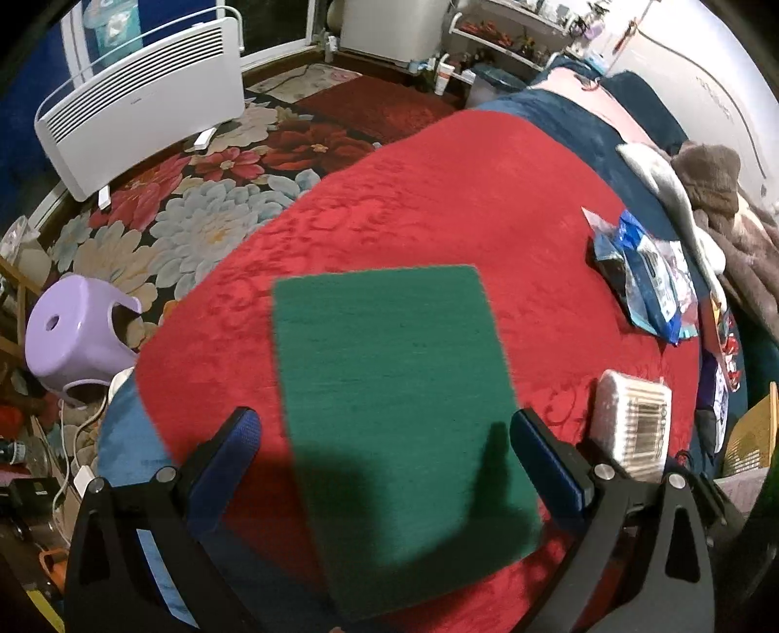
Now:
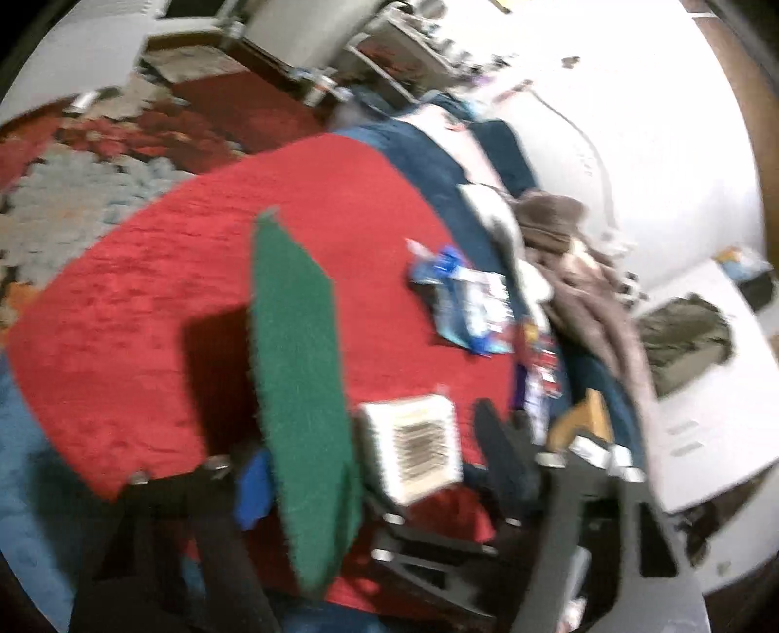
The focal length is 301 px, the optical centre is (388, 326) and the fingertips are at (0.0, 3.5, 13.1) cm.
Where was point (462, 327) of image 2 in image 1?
[651, 310]
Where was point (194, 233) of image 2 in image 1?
[330, 228]
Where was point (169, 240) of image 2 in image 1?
[301, 238]
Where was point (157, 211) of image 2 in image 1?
[289, 213]
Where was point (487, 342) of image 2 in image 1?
[674, 325]
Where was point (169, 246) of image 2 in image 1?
[301, 244]
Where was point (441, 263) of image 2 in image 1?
[624, 233]
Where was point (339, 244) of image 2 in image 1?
[504, 222]
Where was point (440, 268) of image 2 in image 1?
[625, 240]
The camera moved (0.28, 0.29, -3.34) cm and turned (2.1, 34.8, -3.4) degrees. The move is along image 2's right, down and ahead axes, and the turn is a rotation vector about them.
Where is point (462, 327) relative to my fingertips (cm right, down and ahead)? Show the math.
Same point in image 1: (651, 310)
Lens distortion: too large to triangulate
Depth by eye ≈ 30.7 cm
Right of the camera ≈ 7.7 cm
Down from the camera ≈ 0.2 cm
From the fingertips = (right, down, depth) - fingertips = (7.7, 0.2, 30.7) - (0.0, 3.5, 13.1) = (7.7, -3.3, 17.6) cm
Between the fingers? no
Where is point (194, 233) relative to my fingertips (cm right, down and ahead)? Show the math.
Same point in image 1: (330, 228)
Lens distortion: too large to triangulate
Depth by eye ≈ 15.0 cm
Right of the camera ≈ -11.9 cm
Down from the camera ≈ -5.7 cm
From the fingertips = (right, down, depth) - fingertips = (-11.9, -5.7, 15.0) - (0.0, 3.5, 13.1) = (-11.9, -9.2, 1.9) cm
Between the fingers? no
